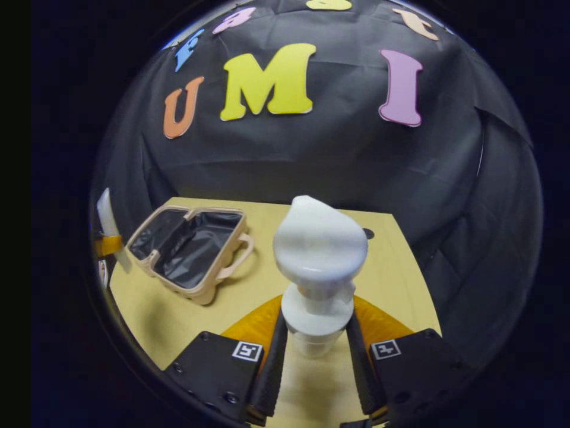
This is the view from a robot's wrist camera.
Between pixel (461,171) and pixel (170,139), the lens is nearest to pixel (461,171).
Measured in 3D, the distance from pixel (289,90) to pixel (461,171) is 774 millimetres.
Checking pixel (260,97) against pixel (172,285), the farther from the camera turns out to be pixel (260,97).
